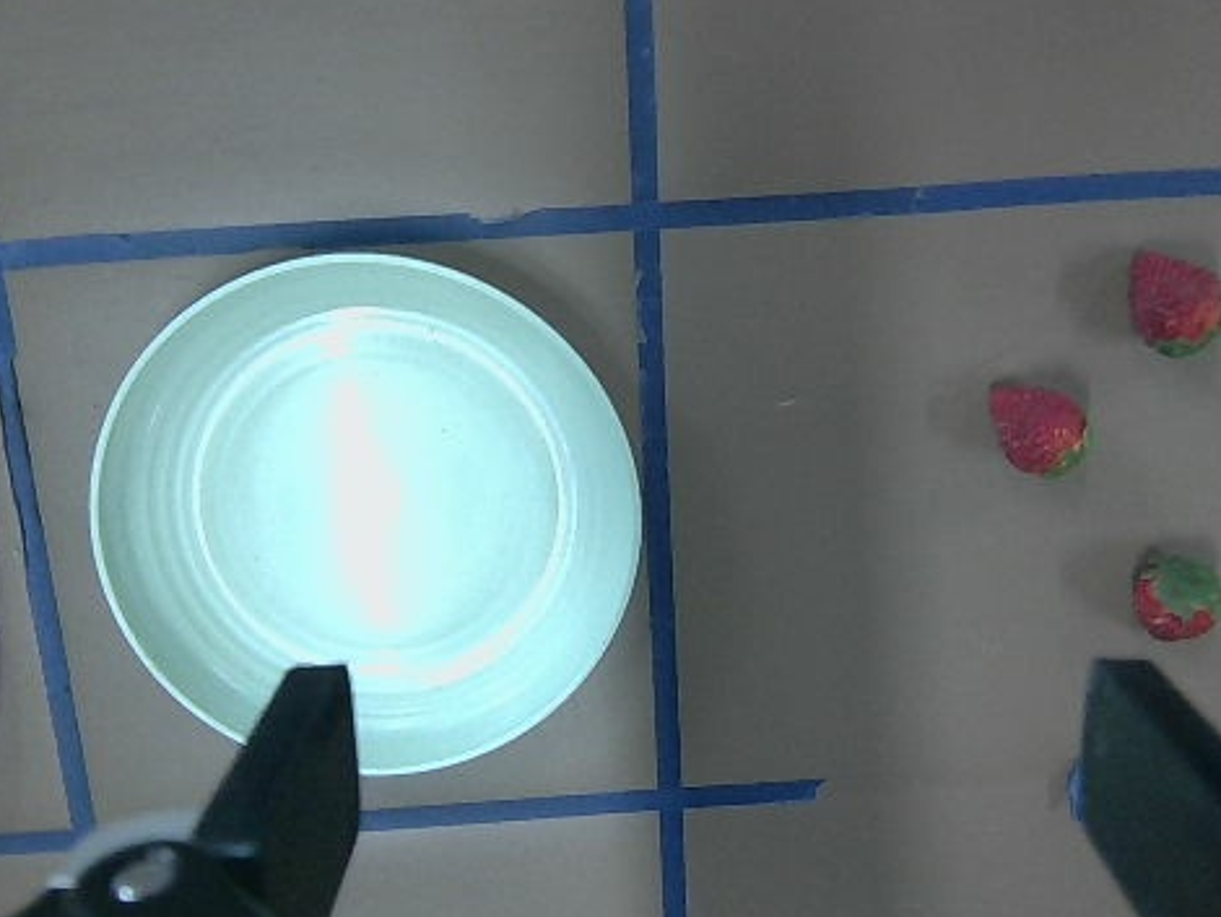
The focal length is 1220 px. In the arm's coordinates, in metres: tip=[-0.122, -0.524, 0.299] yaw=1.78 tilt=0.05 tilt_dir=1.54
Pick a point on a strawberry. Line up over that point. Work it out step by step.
Strawberry: at (1175, 300)
Going straight down, the gripper lands at: (635, 330)
Gap right in the picture ≈ 0.190 m
Gap up in the picture ≈ 0.011 m
Picture right, in the arm's axes = (cos(yaw), sin(yaw)) = (cos(1.78), sin(1.78)) = (-0.208, 0.978)
Picture up, in the arm's axes = (-sin(yaw), cos(yaw)) = (-0.978, -0.208)
Move = gap right × picture right + gap up × picture up = 0.190 × (-0.208, 0.978) + 0.011 × (-0.978, -0.208) = (-0.050, 0.184) m
Target = tip + move = (-0.122, -0.524) + (-0.050, 0.184) = (-0.172, -0.340) m
Distance to move = √((-0.050)² + 0.184²) = 0.191 m
Already lined up (within 0.02 m)? 0.191 ≥ 0.02, so no
